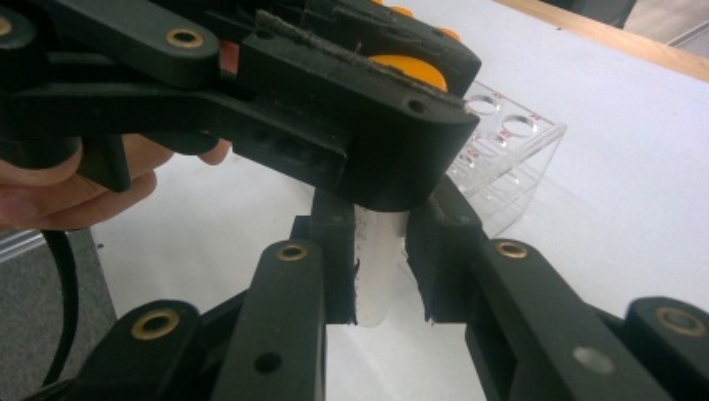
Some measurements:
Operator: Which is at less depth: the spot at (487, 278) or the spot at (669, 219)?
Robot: The spot at (487, 278), it seems.
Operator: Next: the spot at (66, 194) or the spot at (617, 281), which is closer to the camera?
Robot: The spot at (66, 194), it seems.
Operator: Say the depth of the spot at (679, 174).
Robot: The camera is 25.8 cm from the spot at (679, 174).
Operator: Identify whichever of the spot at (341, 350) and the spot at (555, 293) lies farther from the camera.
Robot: Looks like the spot at (341, 350).
